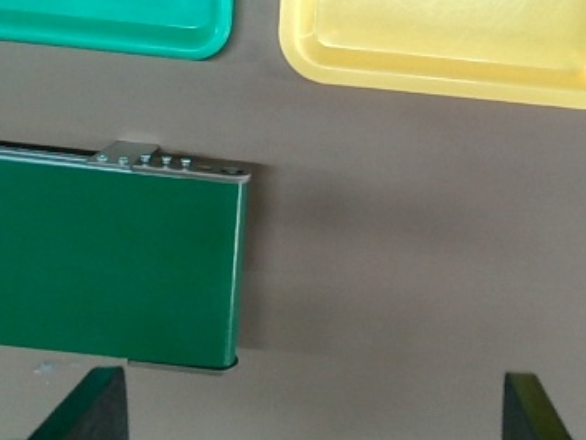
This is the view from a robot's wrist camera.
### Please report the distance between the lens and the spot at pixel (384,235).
21.0 inches or so.

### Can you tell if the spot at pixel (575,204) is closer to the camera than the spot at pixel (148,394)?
Yes.

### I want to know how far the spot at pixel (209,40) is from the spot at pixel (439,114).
That's roughly 7.3 inches.

